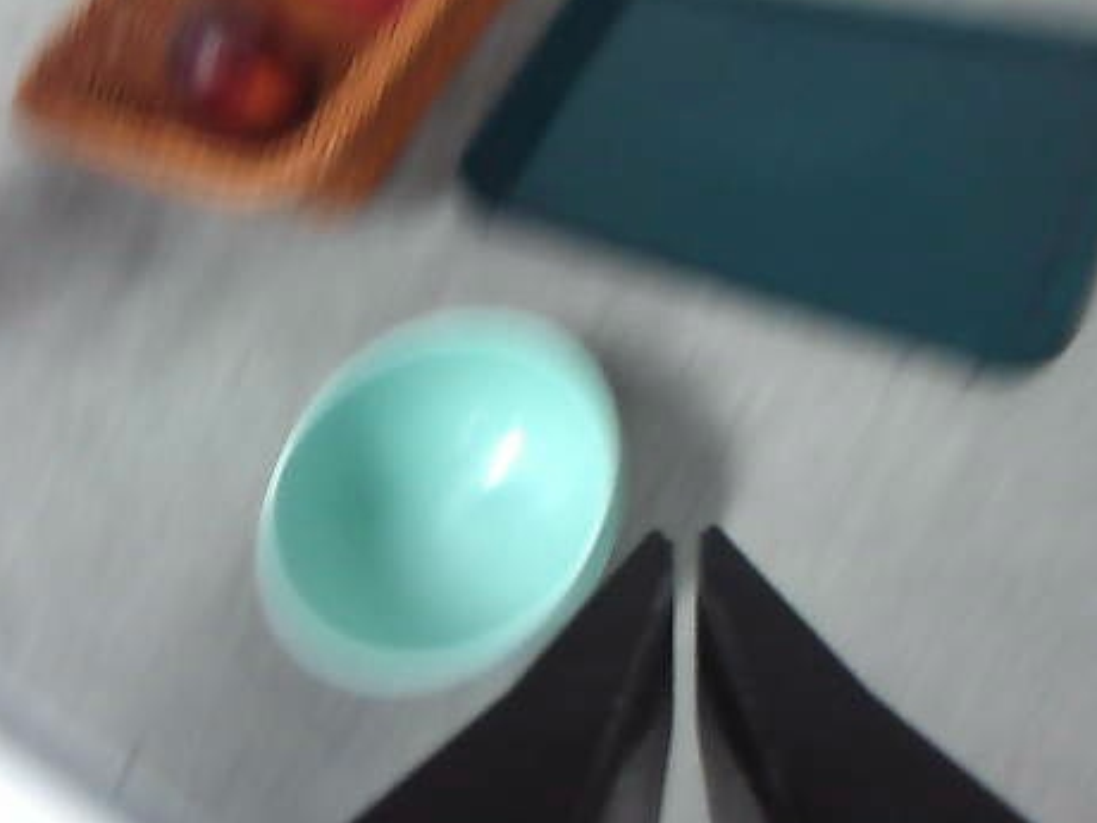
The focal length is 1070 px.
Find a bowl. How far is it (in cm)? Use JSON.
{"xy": [439, 497], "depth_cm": 39.6}
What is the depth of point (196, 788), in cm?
37.1
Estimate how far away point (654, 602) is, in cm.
10.2
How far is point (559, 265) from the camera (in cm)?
44.4
